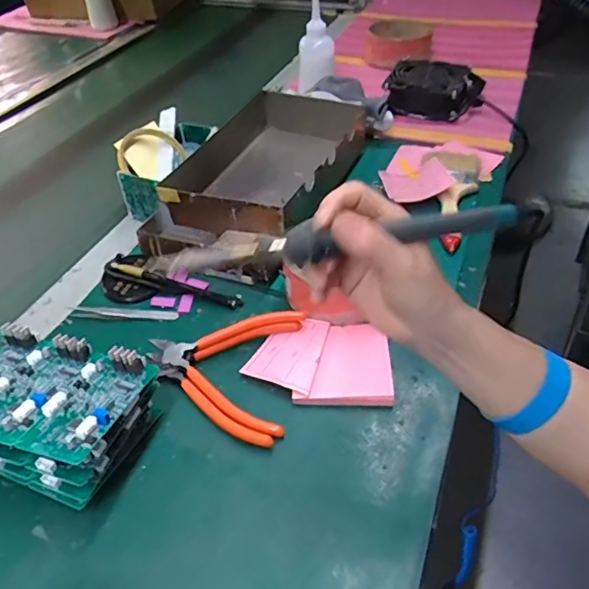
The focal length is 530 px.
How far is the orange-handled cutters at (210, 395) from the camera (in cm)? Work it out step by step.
Opposite edges: (150, 340), (283, 436)
Actual span across the line of sight ~ 14.8 cm
Apparent span = sqrt((283 - 150)**2 + (436 - 340)**2) = 164 px
Depth = focal length * actual span / apparent span = 530 * 14.8 / 164 = 47.8 cm
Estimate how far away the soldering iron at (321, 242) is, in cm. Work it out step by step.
Opposite edges: (165, 271), (515, 206)
Actual span across the line of sight ~ 19.5 cm
Apparent span = sqrt((515 - 165)**2 + (271 - 206)**2) = 356 px
Depth = focal length * actual span / apparent span = 530 * 19.5 / 356 = 29.0 cm
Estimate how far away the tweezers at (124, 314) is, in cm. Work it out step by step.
Opposite edges: (70, 312), (179, 315)
Actual span across the line of sight ~ 11.2 cm
Apparent span = sqrt((179 - 70)**2 + (315 - 312)**2) = 109 px
Depth = focal length * actual span / apparent span = 530 * 11.2 / 109 = 54.5 cm
